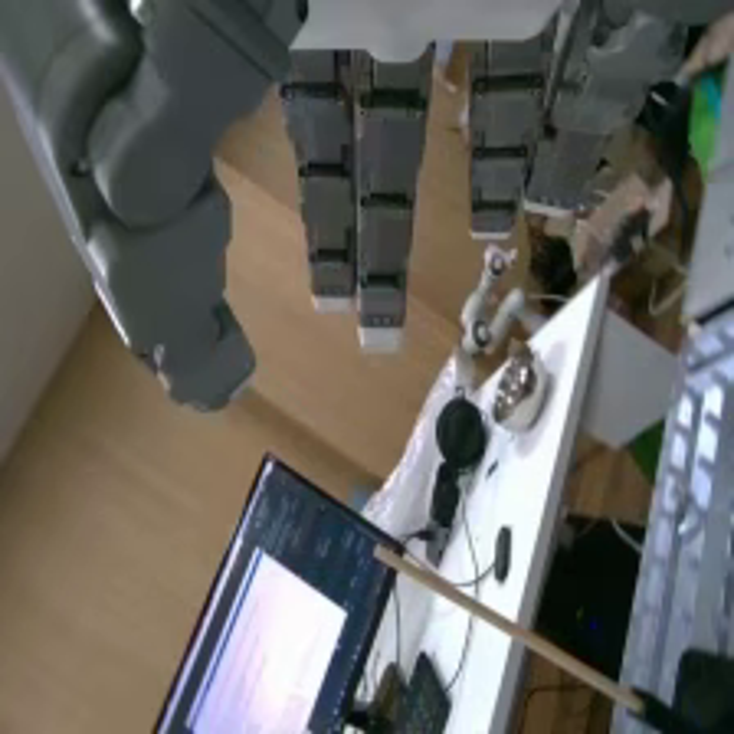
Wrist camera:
Compared with the spot at (194, 444), is the shiny bowl located at (519, 394) farther from the camera?
A: No
B: Yes
A
What's the distance to the chopstick located at (509, 624) from the camera position?
A: 0.21 meters
B: 0.30 meters
A
Tell me whether the spot at (607, 191) is closer to the camera than the white table located at (565, 368).
A: No
B: Yes
A
The spot at (440, 322) is how far from the camera?
A: 2.80 meters
B: 5.15 meters
A
Figure out whether the spot at (267, 175) or the spot at (77, 273) is nearer the camera.
A: the spot at (77, 273)
B: the spot at (267, 175)
A
Tell me which of the spot at (693, 122) and the spot at (142, 457) is more distant from the lens.
A: the spot at (693, 122)
B: the spot at (142, 457)
B
The spot at (142, 457) and the spot at (693, 122): distance?
A: 1.94 meters
B: 2.80 meters
C: 1.34 meters
B
